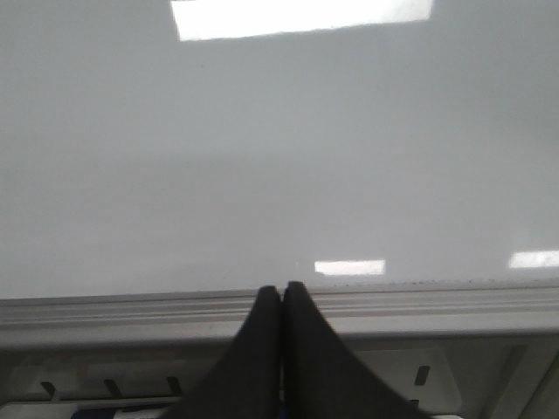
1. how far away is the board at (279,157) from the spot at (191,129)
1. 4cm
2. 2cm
1.
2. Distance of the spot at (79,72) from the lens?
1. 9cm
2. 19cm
2.
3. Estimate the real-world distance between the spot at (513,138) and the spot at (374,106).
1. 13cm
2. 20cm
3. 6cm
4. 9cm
3.
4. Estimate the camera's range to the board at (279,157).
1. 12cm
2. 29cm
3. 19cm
3.
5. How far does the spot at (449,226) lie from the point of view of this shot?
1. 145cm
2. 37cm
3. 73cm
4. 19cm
4.
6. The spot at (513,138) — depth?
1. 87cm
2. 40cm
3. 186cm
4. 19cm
4.
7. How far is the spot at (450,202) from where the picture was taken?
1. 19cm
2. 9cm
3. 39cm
1.
